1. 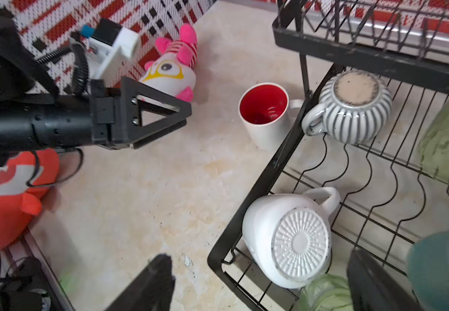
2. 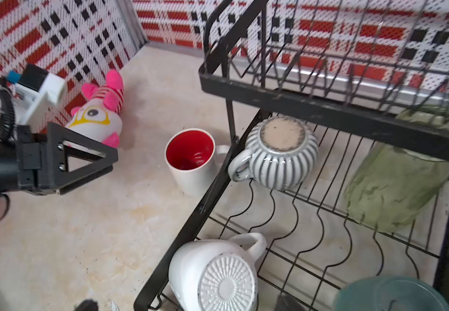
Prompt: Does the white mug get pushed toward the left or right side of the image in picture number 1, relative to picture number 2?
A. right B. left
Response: A. right

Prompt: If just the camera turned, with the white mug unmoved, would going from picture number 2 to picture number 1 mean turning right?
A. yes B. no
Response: B. no

